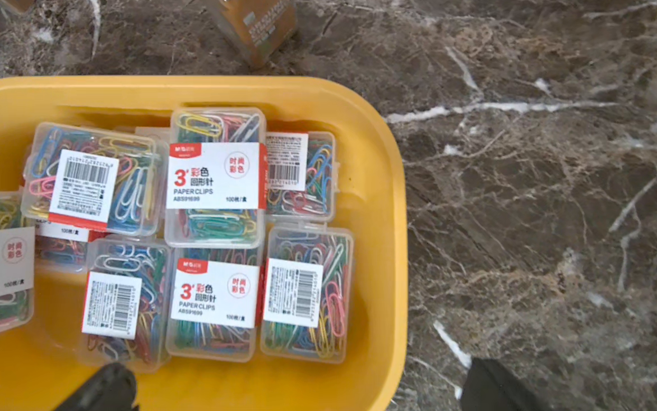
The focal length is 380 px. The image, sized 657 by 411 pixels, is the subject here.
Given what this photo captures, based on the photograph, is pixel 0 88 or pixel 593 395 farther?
pixel 593 395

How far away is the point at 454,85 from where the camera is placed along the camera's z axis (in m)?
0.250

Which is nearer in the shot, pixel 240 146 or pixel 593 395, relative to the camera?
pixel 240 146

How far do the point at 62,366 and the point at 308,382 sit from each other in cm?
14.7

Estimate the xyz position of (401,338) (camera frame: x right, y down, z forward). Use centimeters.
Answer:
(3.3, 5.6, 18.2)

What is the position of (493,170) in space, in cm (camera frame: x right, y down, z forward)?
(10.5, -2.2, 25.0)

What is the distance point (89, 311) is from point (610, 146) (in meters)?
0.335

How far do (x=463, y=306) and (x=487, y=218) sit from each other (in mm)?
54

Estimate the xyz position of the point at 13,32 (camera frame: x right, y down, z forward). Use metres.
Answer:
(-0.224, -0.114, 0.240)

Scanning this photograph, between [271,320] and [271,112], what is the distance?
110 mm

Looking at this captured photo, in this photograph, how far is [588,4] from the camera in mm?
254

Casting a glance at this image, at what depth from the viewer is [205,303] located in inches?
8.58

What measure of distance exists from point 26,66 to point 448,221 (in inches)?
12.02

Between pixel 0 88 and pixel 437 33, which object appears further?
pixel 437 33

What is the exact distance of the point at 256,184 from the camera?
0.194 m

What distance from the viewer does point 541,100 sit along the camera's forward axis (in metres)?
0.252

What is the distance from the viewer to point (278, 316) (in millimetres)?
218

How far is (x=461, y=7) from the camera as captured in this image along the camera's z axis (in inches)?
9.86

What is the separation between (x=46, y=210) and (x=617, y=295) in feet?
1.111

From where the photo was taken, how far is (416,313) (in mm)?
248

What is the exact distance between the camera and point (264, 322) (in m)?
0.219
